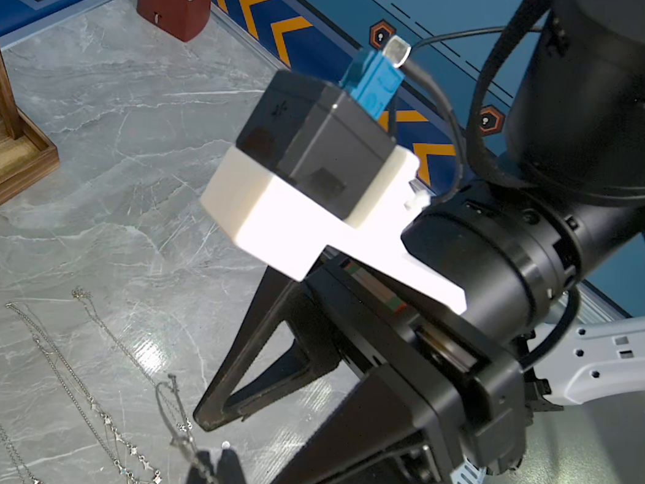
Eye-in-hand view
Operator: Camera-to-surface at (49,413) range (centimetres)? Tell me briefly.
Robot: Approximately 36.0 cm.
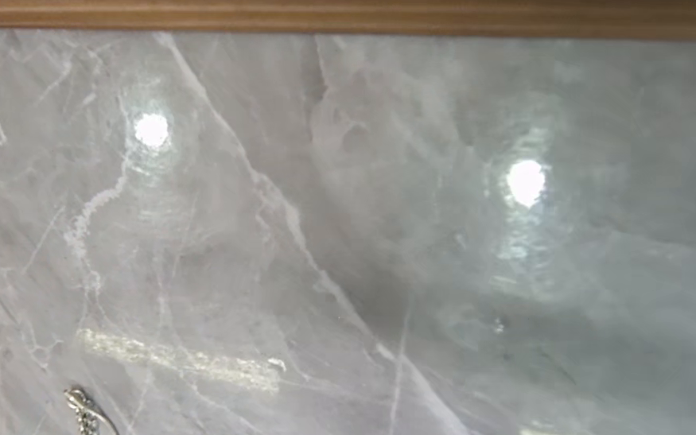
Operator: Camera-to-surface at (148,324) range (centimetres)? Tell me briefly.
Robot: Approximately 14.1 cm.
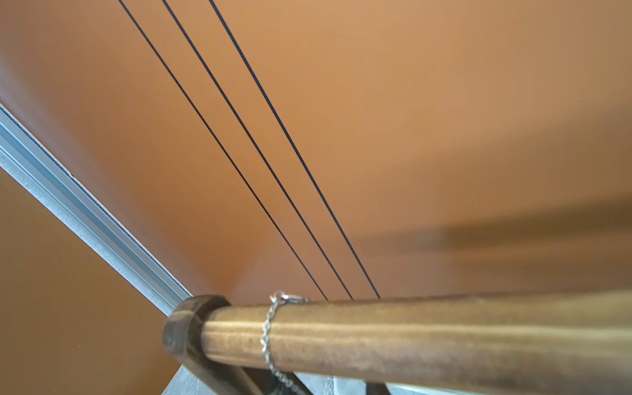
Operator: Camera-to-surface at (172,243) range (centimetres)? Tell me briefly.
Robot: Approximately 44.9 cm.
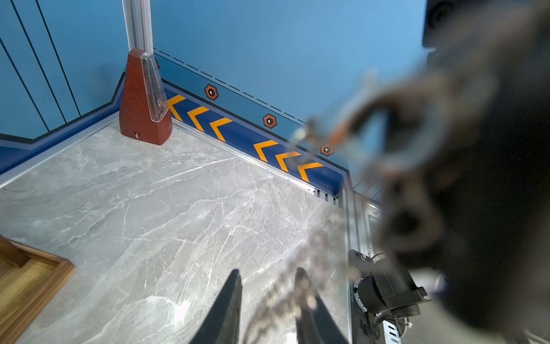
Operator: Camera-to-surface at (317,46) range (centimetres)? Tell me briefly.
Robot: Approximately 44.5 cm.
